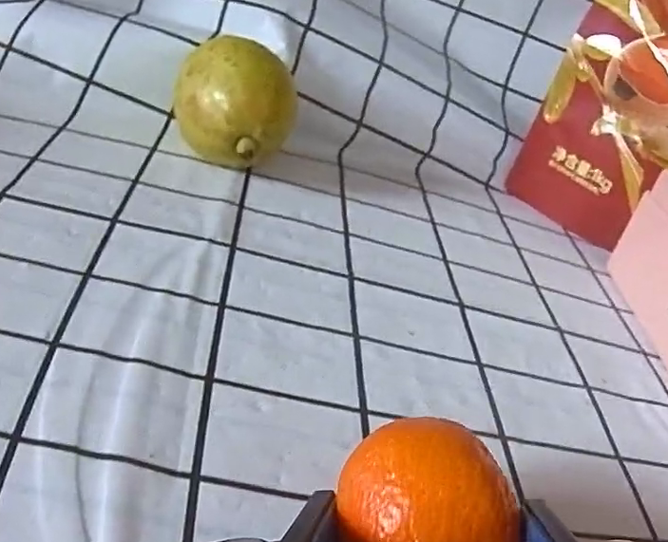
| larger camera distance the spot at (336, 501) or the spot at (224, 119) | the spot at (224, 119) |
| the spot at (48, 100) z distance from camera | 0.33 m |
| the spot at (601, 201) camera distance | 0.40 m |
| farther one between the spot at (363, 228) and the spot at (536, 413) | the spot at (363, 228) |
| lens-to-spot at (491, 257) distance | 0.34 m |
